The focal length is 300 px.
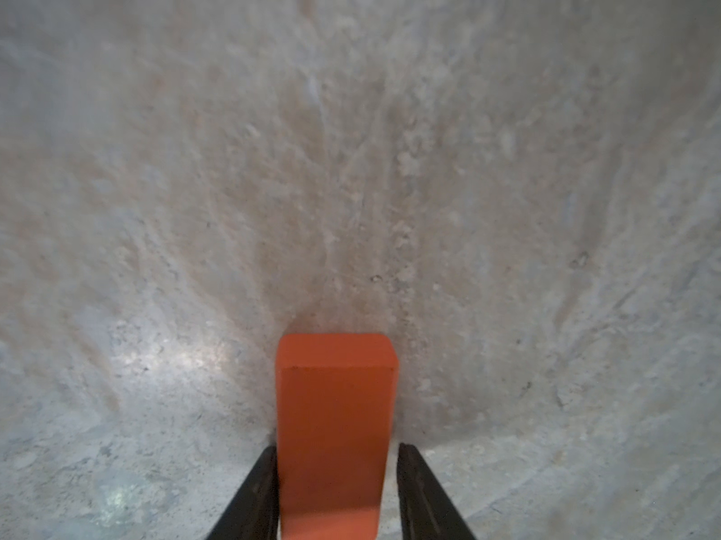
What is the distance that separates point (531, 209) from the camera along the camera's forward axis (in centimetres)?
8.2

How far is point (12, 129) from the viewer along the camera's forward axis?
0.195 ft

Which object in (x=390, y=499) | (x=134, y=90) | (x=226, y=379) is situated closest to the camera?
(x=134, y=90)

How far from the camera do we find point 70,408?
78 millimetres

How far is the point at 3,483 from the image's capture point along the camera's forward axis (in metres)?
0.081

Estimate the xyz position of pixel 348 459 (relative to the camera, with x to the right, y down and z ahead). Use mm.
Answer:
(-3, 47, 78)

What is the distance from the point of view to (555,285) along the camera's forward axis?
0.294ft

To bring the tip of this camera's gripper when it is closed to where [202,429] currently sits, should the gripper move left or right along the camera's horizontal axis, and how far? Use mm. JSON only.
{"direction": "left", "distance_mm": 40}

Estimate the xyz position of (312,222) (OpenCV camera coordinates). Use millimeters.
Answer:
(-12, -10, 74)

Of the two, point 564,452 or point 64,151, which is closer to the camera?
point 64,151

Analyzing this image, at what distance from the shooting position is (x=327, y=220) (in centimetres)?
7.5

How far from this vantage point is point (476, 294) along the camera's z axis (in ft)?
0.285

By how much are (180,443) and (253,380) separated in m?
0.032

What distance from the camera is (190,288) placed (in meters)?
0.074

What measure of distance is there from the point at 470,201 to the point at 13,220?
107 mm

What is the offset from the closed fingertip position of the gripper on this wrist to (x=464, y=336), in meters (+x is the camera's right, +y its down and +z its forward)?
(0.038, -0.038, 0.000)

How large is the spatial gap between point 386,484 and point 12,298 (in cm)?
12.0

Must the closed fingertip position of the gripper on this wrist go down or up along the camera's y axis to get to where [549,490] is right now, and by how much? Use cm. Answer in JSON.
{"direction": "down", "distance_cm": 2.1}

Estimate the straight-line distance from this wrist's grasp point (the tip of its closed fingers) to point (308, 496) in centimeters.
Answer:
1.3

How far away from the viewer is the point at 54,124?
0.198 ft

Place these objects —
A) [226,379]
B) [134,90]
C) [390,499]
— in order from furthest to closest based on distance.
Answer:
[390,499], [226,379], [134,90]

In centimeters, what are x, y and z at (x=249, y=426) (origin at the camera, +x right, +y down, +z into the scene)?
(-3.4, 4.5, 8.8)

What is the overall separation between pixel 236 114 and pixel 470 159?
0.054m

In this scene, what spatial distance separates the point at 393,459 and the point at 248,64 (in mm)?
112

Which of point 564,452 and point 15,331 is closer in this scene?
point 15,331

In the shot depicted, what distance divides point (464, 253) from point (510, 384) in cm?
4.5

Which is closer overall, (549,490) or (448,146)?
(448,146)
